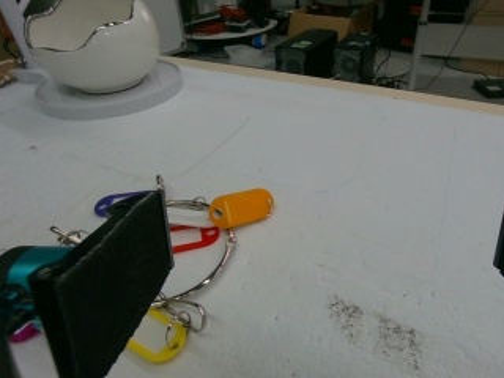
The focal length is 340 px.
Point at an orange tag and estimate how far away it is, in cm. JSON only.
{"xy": [241, 208], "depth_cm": 22.8}
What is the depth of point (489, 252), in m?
0.21
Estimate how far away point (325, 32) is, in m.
1.81
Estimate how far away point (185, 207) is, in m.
0.25
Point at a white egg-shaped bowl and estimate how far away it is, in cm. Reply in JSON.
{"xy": [93, 37], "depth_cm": 33.5}
